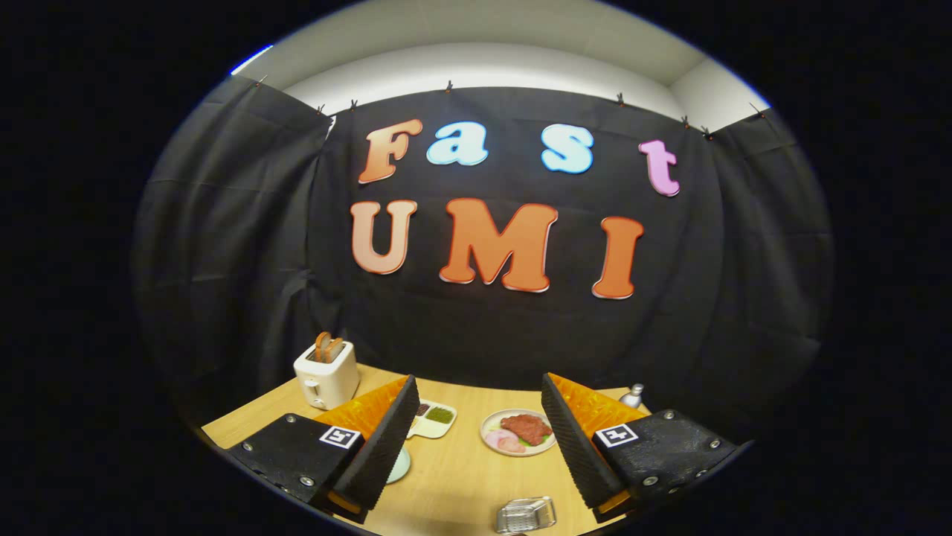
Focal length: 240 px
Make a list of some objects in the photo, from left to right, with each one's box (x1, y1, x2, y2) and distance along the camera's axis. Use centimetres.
- white toaster: [294, 341, 359, 409], 44.4 cm
- orange letter: [350, 200, 417, 275], 86.1 cm
- orange letter: [358, 119, 422, 184], 80.8 cm
- white plate: [406, 399, 457, 438], 48.8 cm
- blue letter: [426, 121, 488, 166], 75.8 cm
- orange letter: [440, 199, 558, 293], 76.1 cm
- red meat: [501, 414, 553, 446], 48.6 cm
- blue letter: [541, 124, 594, 173], 69.6 cm
- orange letter: [592, 217, 643, 299], 69.9 cm
- pink letter: [638, 140, 679, 197], 62.8 cm

